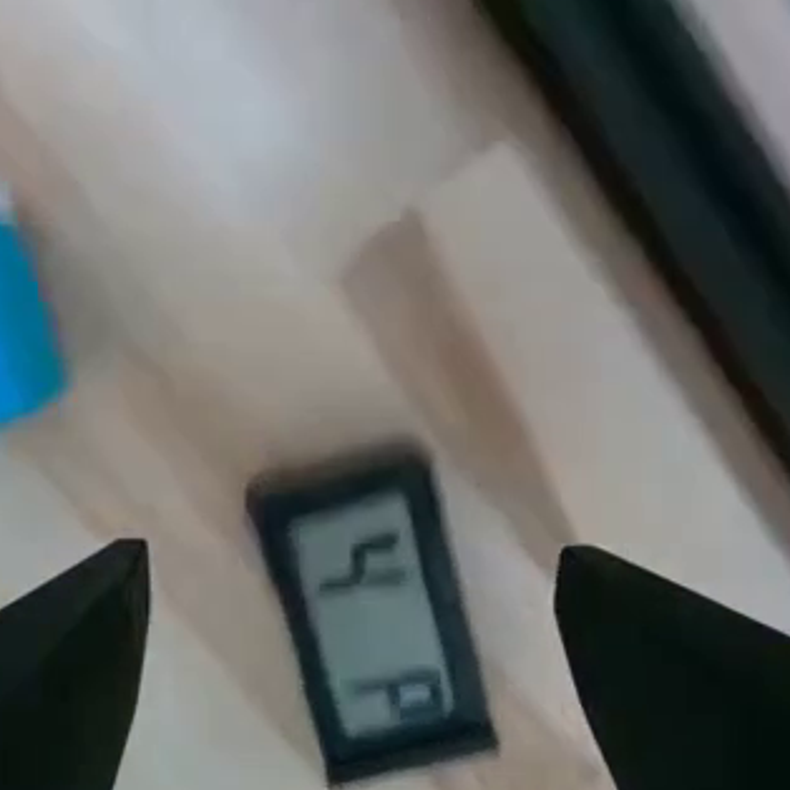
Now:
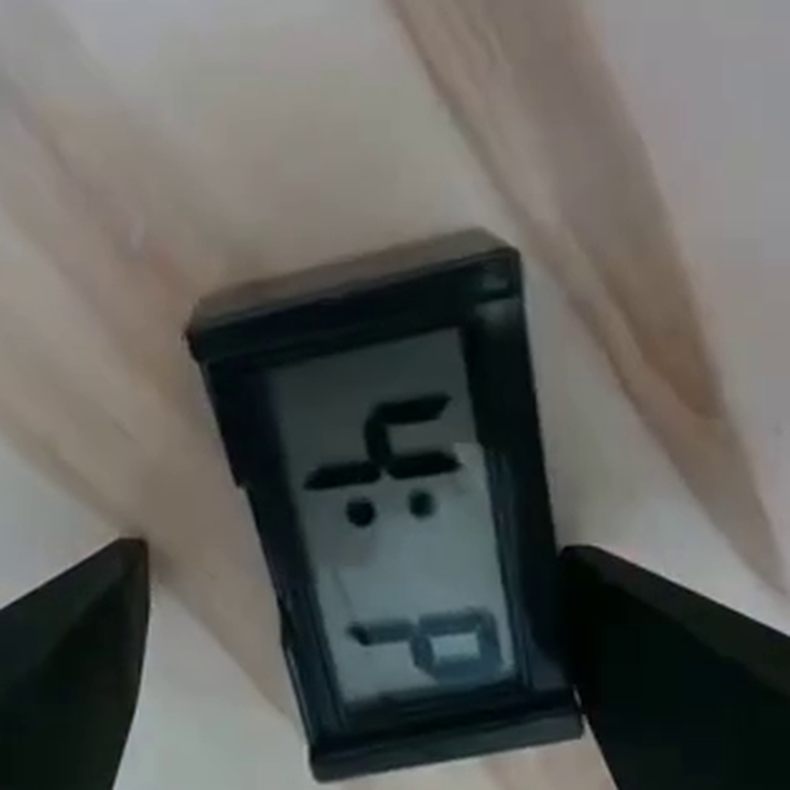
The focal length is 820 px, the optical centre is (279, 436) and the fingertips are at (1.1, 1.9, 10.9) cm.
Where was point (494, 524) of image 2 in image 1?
[431, 613]
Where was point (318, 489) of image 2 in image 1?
[324, 595]
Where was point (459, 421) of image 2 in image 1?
[406, 549]
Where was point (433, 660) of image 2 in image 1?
[401, 704]
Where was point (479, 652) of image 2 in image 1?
[429, 698]
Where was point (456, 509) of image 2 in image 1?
[408, 604]
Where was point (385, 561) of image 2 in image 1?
[367, 639]
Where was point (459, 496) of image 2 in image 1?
[408, 596]
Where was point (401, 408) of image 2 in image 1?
[371, 544]
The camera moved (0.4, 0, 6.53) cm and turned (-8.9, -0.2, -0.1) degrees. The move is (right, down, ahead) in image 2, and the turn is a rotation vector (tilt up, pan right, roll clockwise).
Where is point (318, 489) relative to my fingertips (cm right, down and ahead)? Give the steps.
Same point in image 1: (324, 595)
Lens distortion: small
With the camera's turn undone = (324, 595) rotated by (8.9, 0.2, 0.1) degrees = (326, 466)
Disparity in y = 466 − 489 = -23 px
Pixels from centre = 466 − 436 = 30 px
Depth = (focal length × move down − pixels from centre × move ahead) ÷ disparity = (820 × 0 − 30 × 6.53) ÷ (-23) = (0 − 195.9) ÷ (-23) = -195.9 ÷ (-23) = 8.5 cm
Right of the camera = (x − centre x) × depth ÷ focal length = (318 − 279) × 8.5 ÷ 820 = 0.4 cm
Down from the camera = (y − centre y) × depth ÷ focal length = (489 − 436) × 8.5 ÷ 820 = 0.5 cm
Offset = (right, down, depth) − fingertips = (0.4, 0.5, 8.5) − (1.1, 1.9, 10.9) = (-0.7, -1.4, -2.4) cm
Between the fingers? no
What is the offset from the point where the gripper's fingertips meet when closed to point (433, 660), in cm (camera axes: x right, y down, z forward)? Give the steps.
Same point in image 1: (401, 704)
Lens distortion: small
With the camera's turn undone = (401, 704) rotated by (8.9, 0.2, 0.1) degrees = (399, 569)
Disparity in y = 569 − 660 = -91 px
Pixels from centre = 569 − 436 = 133 px
Depth = (focal length × move down − pixels from centre × move ahead) ÷ disparity = (820 × 0 − 133 × 6.53) ÷ (-91) = (0 − 868.49) ÷ (-91) = -868.49 ÷ (-91) = 9.5 cm
Right of the camera = (x − centre x) × depth ÷ focal length = (433 − 279) × 9.5 ÷ 820 = 1.8 cm
Down from the camera = (y − centre y) × depth ÷ focal length = (660 − 436) × 9.5 ÷ 820 = 2.6 cm
Offset = (right, down, depth) − fingertips = (1.8, 2.6, 9.5) − (1.1, 1.9, 10.9) = (0.7, 0.7, -1.4) cm
Between the fingers? yes
